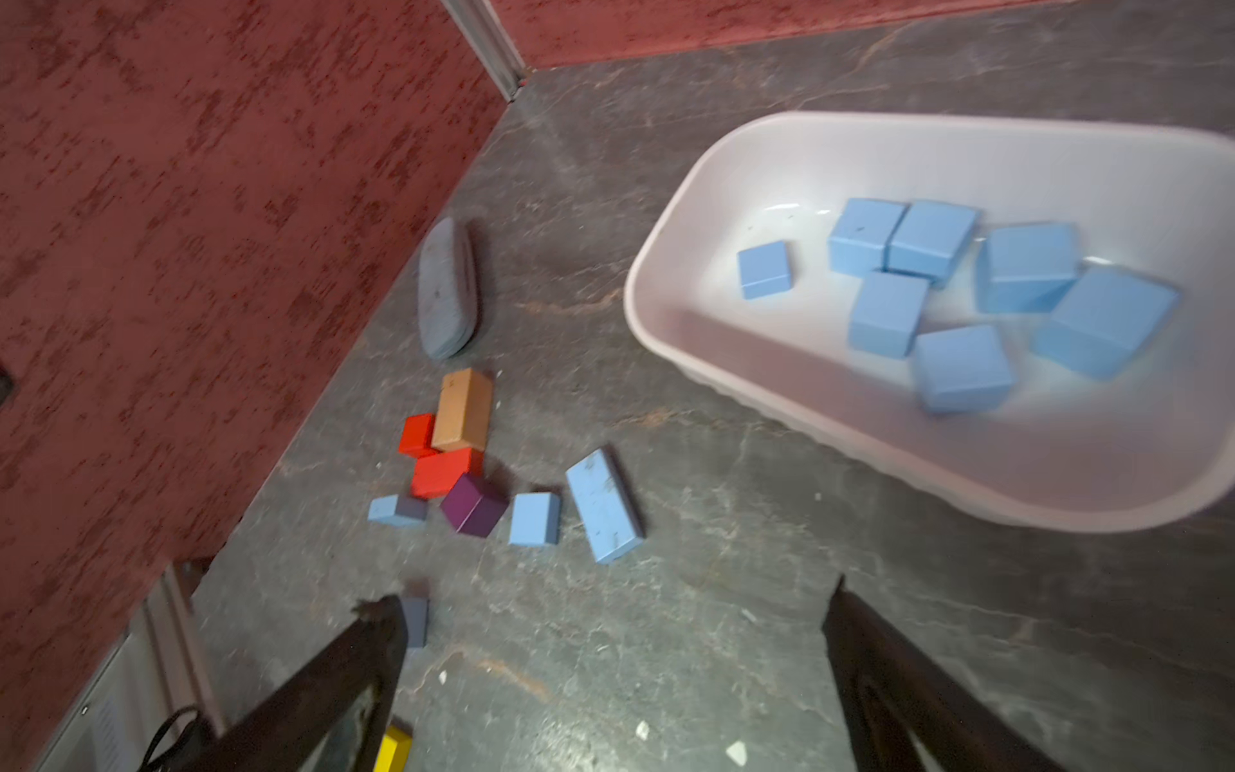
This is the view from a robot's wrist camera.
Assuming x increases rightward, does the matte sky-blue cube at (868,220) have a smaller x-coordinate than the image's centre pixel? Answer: No
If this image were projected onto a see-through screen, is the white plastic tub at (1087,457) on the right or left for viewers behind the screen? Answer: Left
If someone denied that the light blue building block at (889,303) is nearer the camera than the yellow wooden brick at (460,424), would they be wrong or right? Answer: Wrong
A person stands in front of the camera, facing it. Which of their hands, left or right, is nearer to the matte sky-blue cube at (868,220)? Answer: Left
